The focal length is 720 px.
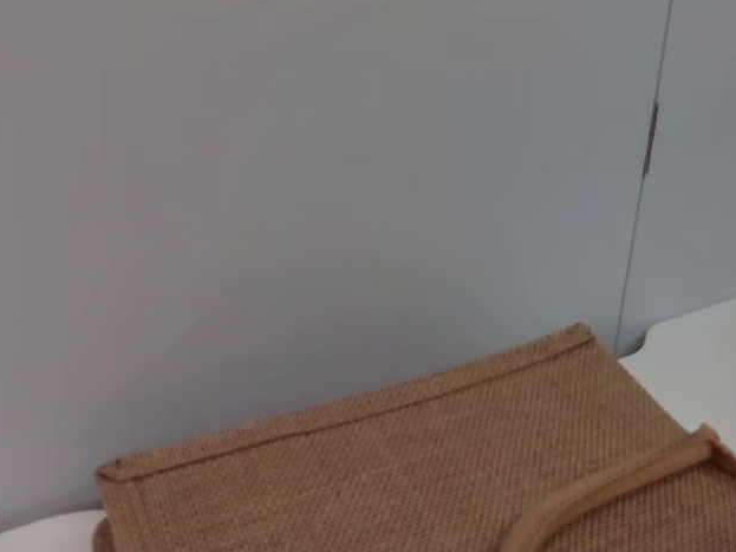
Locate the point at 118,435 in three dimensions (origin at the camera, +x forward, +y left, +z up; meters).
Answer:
(0.330, 0.114, -0.073)

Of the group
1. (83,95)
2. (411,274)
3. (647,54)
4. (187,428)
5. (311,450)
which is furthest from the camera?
(647,54)

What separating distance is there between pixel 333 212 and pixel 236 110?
7.0cm

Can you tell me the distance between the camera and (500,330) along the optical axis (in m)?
0.443

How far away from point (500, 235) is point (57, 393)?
0.814ft

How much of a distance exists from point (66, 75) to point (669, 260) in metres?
0.404

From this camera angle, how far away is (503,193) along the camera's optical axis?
1.351 ft

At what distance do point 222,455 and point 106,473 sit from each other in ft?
0.151

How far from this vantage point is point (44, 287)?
29.4 centimetres

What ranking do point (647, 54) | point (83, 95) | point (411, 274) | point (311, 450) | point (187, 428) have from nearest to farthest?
point (83, 95), point (311, 450), point (187, 428), point (411, 274), point (647, 54)

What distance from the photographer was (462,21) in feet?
1.194

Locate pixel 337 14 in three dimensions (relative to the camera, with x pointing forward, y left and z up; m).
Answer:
(0.329, 0.014, 0.119)

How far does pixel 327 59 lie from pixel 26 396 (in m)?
0.197

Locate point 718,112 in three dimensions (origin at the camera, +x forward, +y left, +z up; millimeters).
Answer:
(486, -233, 109)

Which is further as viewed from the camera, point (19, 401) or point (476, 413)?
point (476, 413)

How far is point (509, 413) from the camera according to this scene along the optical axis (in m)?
0.341

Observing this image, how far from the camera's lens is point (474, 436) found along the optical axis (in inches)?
12.86

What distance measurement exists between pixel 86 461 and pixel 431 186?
215 mm

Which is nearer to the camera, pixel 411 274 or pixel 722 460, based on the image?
pixel 722 460

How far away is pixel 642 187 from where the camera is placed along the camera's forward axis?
47.0 centimetres

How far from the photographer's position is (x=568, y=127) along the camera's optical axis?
42.2 centimetres

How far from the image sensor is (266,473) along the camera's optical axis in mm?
301

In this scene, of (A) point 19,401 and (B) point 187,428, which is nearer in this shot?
(A) point 19,401
